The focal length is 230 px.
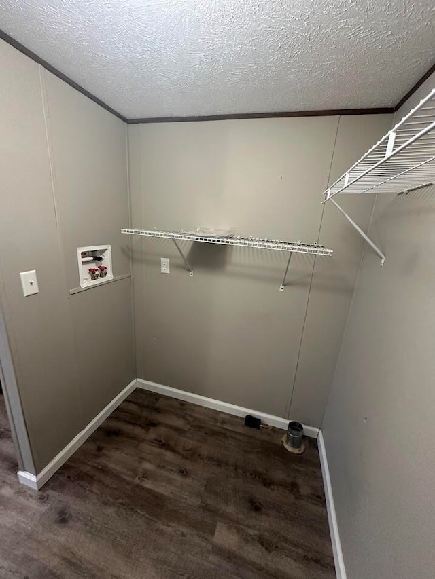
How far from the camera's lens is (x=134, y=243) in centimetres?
197

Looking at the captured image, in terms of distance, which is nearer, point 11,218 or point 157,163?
point 11,218

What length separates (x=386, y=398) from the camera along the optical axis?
1.00m

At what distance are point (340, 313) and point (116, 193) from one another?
1900 millimetres

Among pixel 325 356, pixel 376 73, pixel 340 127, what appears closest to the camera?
pixel 376 73

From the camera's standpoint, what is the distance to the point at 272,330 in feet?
5.99

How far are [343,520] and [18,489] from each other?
1.94m

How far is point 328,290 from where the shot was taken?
5.40 ft

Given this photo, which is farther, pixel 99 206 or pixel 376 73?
pixel 99 206

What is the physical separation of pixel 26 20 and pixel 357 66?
1368mm

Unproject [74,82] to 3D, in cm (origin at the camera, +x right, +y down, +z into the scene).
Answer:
(-82, -118, 130)

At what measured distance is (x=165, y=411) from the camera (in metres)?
2.12

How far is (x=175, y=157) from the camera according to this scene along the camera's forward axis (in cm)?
172

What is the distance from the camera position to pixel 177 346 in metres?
2.13

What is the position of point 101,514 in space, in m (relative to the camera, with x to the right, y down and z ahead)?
(-0.69, 1.33, 1.35)

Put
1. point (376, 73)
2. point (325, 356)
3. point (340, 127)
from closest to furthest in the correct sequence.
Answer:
point (376, 73) → point (340, 127) → point (325, 356)

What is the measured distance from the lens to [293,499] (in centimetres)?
149

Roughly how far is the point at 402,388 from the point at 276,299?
95 cm

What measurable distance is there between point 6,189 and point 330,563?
98.5 inches

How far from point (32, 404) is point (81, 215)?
1.18 m

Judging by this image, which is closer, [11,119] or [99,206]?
[11,119]

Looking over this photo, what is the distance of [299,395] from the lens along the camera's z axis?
1.90 metres

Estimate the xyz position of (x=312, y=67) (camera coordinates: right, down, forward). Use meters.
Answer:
(0.43, -1.01, 1.04)
